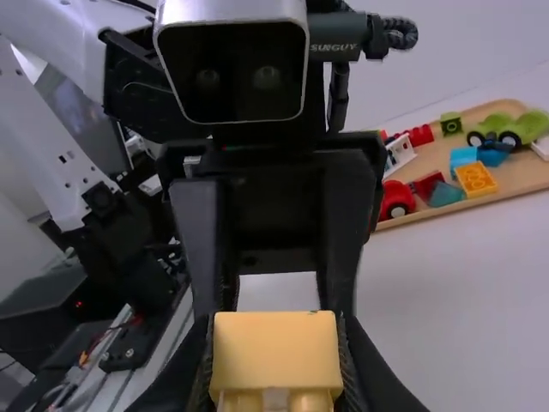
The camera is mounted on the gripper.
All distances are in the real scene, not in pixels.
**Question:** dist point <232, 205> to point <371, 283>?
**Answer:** 27.1 centimetres

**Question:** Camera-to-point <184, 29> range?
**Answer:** 8.7 centimetres

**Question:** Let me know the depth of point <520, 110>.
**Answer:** 51.7 centimetres

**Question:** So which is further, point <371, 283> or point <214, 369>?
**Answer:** point <371, 283>

